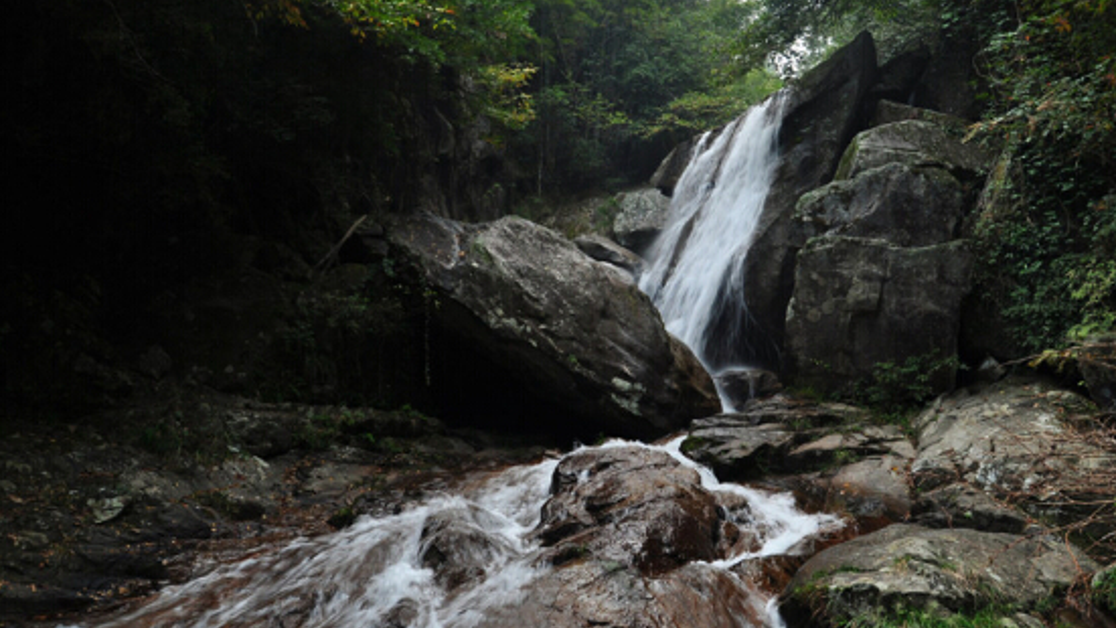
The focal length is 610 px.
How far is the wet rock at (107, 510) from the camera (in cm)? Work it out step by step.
Endpoints: (90, 509), (127, 503)
Physical size ≈ 33.0 cm
Size in pixels = √((127 - 90)² + (509 - 503)²) = 37 px
Distance = focal length × physical size / size in pixels = 610 × 33.0 / 37 = 544.1 cm
